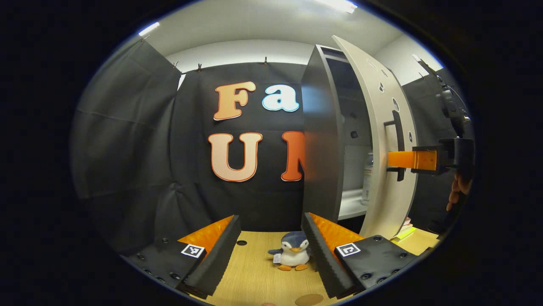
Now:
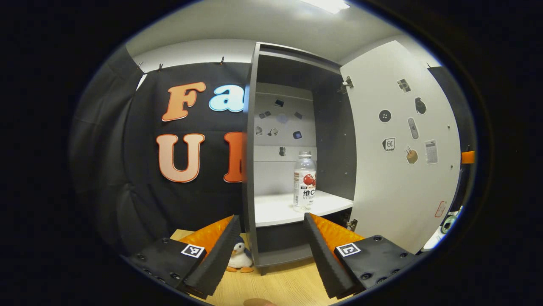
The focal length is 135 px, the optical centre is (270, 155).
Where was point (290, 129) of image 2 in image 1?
[348, 129]
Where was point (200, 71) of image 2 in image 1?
[245, 71]
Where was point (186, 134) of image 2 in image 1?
[243, 133]
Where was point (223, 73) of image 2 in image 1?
[270, 73]
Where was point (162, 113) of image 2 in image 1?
[213, 112]
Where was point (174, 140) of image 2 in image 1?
[228, 139]
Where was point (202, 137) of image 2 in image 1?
[259, 136]
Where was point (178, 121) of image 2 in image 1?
[232, 120]
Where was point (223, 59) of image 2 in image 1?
[266, 59]
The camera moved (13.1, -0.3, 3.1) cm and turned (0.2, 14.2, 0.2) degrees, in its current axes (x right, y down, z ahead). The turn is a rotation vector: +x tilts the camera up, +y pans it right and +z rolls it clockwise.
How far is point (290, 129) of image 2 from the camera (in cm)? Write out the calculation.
In image 1: (348, 129)
Lens distortion: too large to triangulate
Depth by eye ~ 62.5 cm
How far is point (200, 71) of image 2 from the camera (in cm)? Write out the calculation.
In image 1: (245, 71)
Lens distortion: too large to triangulate
Depth by eye ~ 70.6 cm
